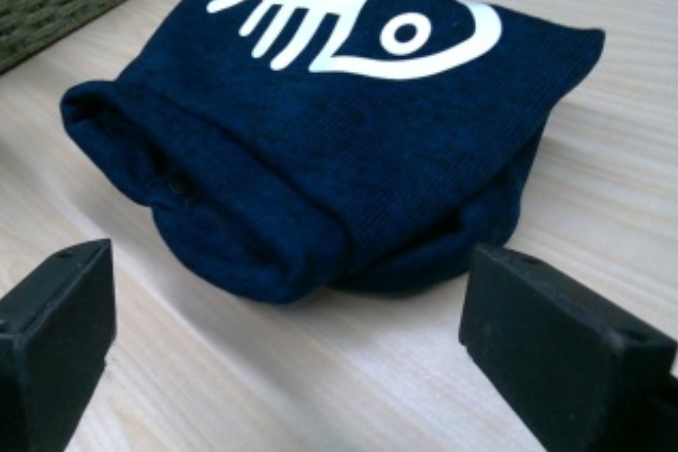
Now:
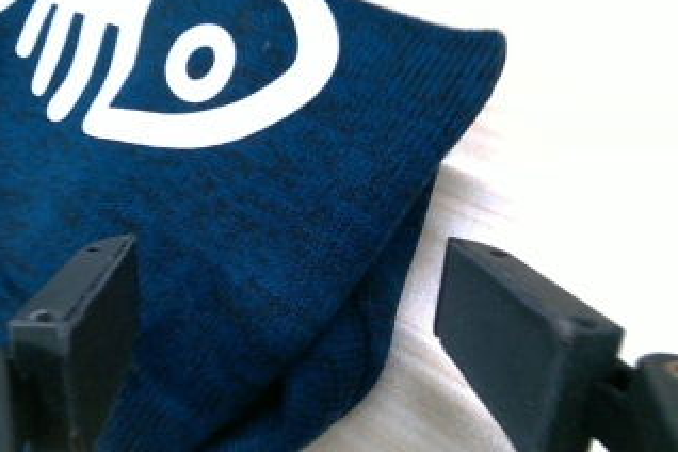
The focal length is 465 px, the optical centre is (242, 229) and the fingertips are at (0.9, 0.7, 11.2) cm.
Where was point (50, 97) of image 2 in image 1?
[270, 57]
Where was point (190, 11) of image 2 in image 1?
[398, 5]
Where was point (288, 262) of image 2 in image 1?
[473, 133]
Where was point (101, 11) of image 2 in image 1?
[321, 6]
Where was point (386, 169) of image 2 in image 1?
[537, 87]
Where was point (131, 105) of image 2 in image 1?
[353, 54]
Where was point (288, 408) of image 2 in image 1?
[467, 225]
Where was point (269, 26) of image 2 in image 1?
[455, 15]
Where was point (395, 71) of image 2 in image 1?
[540, 41]
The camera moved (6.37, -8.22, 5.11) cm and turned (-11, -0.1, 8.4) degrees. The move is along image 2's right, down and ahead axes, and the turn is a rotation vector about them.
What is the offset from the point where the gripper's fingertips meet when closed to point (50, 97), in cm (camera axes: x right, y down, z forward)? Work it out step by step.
Same point in image 1: (270, 57)
Lens distortion: small
Without the rotation = (270, 57) rotated by (11, 0.1, -8.4) degrees = (239, -56)
Disparity in x = 239 - 50 = 189 px
Pixels from centre = 239 - 242 = -3 px
Depth = (focal length · move right - pixels from centre · move ahead) / disparity = (465 · 6.37 - (-3) · 5.11) / 189 = (2962.05 - (-15.33)) / 189 = 2977.38 / 189 = 15.8 cm
Right of the camera = (x - centre x) · depth / focal length = (50 - 242) · 15.8 / 465 = -6.5 cm
Down from the camera = (y - centre y) · depth / focal length = (97 - 229) · 15.8 / 465 = -4.5 cm
Offset = (right, down, depth) - fingertips = (-6.5, -4.5, 15.8) - (0.9, 0.7, 11.2) = (-7.4, -5.2, 4.6) cm
Would the fingertips close on that exact spot? no
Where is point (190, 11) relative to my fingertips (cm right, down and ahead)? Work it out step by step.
Same point in image 1: (398, 5)
Lens distortion: small
Without the rotation = (398, 5) rotated by (11, 0.1, -8.4) degrees = (373, -142)
Disparity in x = 373 - 190 = 183 px
Pixels from centre = 373 - 242 = 131 px
Depth = (focal length · move right - pixels from centre · move ahead) / disparity = (465 · 6.37 - 131 · 5.11) / 183 = (2962.05 - 669.41) / 183 = 2292.64 / 183 = 12.5 cm
Right of the camera = (x - centre x) · depth / focal length = (190 - 242) · 12.5 / 465 = -1.4 cm
Down from the camera = (y - centre y) · depth / focal length = (11 - 229) · 12.5 / 465 = -5.9 cm
Offset = (right, down, depth) - fingertips = (-1.4, -5.9, 12.5) - (0.9, 0.7, 11.2) = (-2.3, -6.6, 1.3) cm
Would the fingertips close on that exact spot? no
